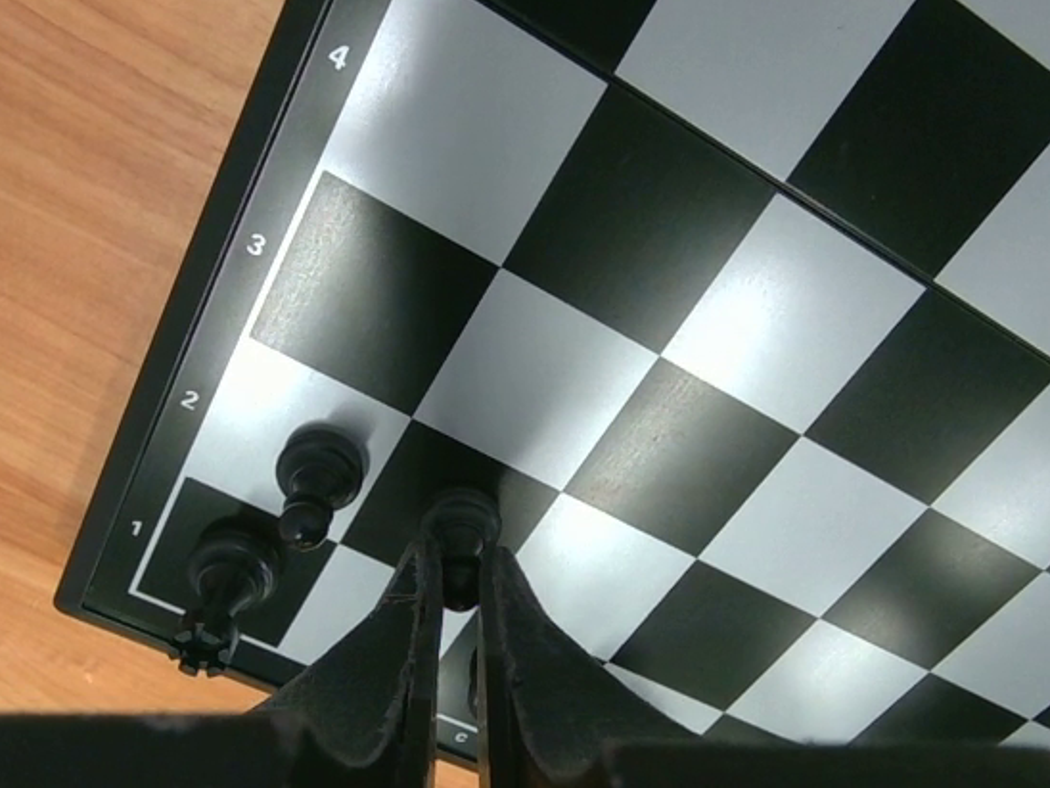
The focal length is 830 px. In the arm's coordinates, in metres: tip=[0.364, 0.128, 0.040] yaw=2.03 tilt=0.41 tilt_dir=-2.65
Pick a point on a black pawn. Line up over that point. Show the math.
Black pawn: at (320, 468)
Where the gripper would land: (462, 537)
Gap right in the image ≈ -0.025 m
Gap up in the image ≈ 0.015 m
Image right, in the arm's axes = (cos(yaw), sin(yaw)) = (cos(2.03), sin(2.03)) = (-0.443, 0.896)
Image up, in the arm's axes = (-sin(yaw), cos(yaw)) = (-0.896, -0.443)
Move = gap right × image right + gap up × image up = -0.025 × (-0.443, 0.896) + 0.015 × (-0.896, -0.443) = (-0.002, -0.029) m
Target = tip + move = (0.364, 0.128) + (-0.002, -0.029) = (0.362, 0.099) m
Length of the move = √((-0.002)² + (-0.029)²) = 0.029 m
Already lined up (within 0.02 m)? 0.029 ≥ 0.02, so no
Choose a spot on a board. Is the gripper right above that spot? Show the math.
Board: at (767, 277)
Where the gripper would land: (462, 537)
Gap right in the image ≈ 0.049 m
Gap up in the image ≈ 0.050 m
Image right, in the arm's axes = (cos(yaw), sin(yaw)) = (cos(2.03), sin(2.03)) = (-0.443, 0.896)
Image up, in the arm's axes = (-sin(yaw), cos(yaw)) = (-0.896, -0.443)
Move = gap right × image right + gap up × image up = 0.049 × (-0.443, 0.896) + 0.050 × (-0.896, -0.443) = (-0.067, 0.022) m
Target = tip + move = (0.364, 0.128) + (-0.067, 0.022) = (0.297, 0.150) m
Length of the move = √((-0.067)² + 0.022²) = 0.071 m
Lined up (within 0.02 m)? 0.071 ≥ 0.02, so no
